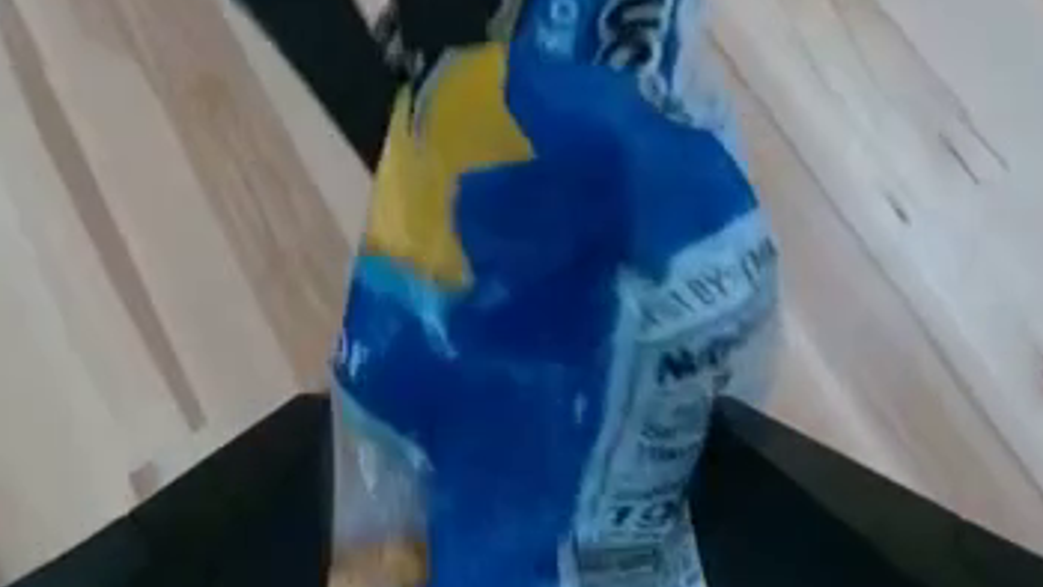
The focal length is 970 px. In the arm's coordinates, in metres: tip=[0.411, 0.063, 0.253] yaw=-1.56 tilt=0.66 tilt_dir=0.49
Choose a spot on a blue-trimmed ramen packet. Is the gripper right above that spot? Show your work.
Blue-trimmed ramen packet: pixel (564, 293)
Going straight down, the gripper lands at: (519, 434)
Offset right in the picture ≈ 0.008 m
Offset up in the picture ≈ 0.013 m
Picture right, in the arm's axes = (cos(yaw), sin(yaw)) = (cos(-1.56), sin(-1.56)) = (0.011, -1.000)
Picture up, in the arm's axes = (-sin(yaw), cos(yaw)) = (1.000, 0.011)
Move = offset right × picture right + offset up × picture up = 0.008 × (0.011, -1.000) + 0.013 × (1.000, 0.011) = (0.013, -0.008) m
Target = tip + move = (0.411, 0.063) + (0.013, -0.008) = (0.424, 0.055) m
Distance to move = √(0.013² + (-0.008)²) = 0.015 m
Lined up (within 0.02 m)? 0.015 < 0.02, so yes
